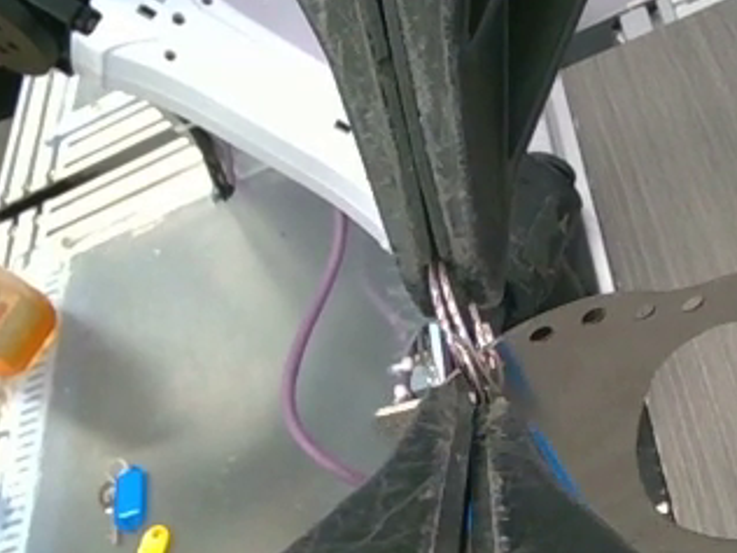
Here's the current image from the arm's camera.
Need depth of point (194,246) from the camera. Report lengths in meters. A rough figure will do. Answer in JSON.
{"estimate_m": 0.84}
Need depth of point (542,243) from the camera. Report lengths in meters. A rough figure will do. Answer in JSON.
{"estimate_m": 0.51}
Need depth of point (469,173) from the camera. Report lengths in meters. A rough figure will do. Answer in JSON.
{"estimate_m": 0.15}
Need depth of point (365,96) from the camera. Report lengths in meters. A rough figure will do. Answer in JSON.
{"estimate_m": 0.15}
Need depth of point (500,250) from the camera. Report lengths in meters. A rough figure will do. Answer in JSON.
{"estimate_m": 0.16}
